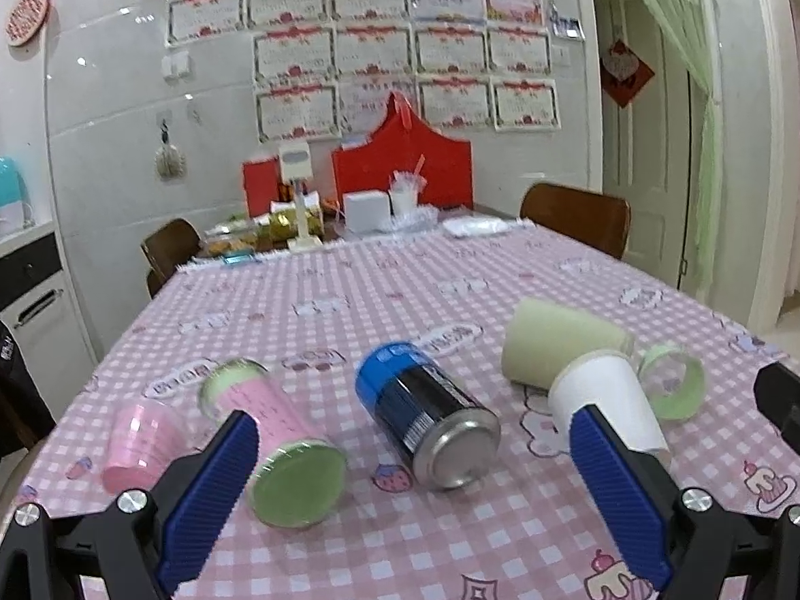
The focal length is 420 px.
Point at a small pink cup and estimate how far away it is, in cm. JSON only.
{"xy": [140, 445], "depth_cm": 23.4}
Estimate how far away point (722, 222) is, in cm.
182.1
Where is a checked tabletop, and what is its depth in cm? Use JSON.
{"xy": [409, 592], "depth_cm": 19.1}
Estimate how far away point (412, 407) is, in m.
0.262
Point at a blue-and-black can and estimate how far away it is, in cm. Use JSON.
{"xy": [426, 415], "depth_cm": 25.1}
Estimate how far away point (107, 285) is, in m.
1.259
